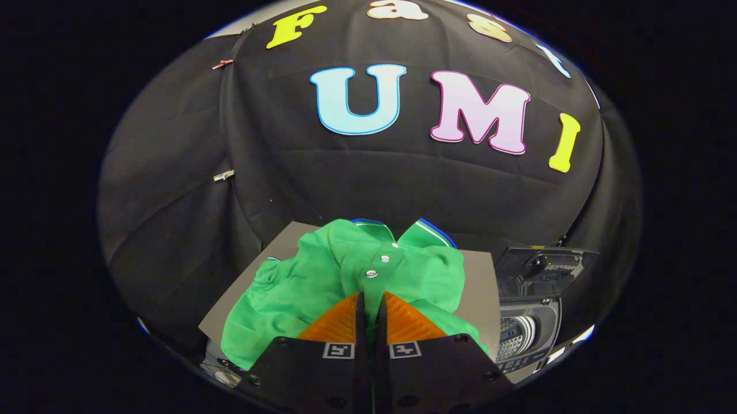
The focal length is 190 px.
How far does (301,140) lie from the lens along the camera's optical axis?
0.720 meters

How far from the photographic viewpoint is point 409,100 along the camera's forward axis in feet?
1.803

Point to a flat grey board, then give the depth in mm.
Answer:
(478, 276), 229 mm

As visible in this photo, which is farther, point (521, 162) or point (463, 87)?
point (521, 162)

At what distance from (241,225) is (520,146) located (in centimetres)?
152.9

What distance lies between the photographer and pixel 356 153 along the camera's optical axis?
723mm

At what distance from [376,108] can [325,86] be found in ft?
0.785

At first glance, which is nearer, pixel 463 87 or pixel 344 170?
pixel 463 87

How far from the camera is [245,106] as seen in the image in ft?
2.021

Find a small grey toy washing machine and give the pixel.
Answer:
(527, 330)

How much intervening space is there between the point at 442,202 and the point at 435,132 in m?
0.351

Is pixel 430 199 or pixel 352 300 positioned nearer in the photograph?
pixel 352 300

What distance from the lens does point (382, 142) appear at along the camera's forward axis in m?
0.674

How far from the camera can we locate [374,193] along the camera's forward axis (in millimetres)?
825

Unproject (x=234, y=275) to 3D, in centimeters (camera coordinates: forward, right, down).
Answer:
(87.4, -90.8, 48.9)

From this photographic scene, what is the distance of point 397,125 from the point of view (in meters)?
0.620

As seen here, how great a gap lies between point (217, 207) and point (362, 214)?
0.800m

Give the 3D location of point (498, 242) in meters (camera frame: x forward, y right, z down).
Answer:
(0.855, 0.699, 0.209)

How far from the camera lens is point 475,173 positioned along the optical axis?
67.3cm
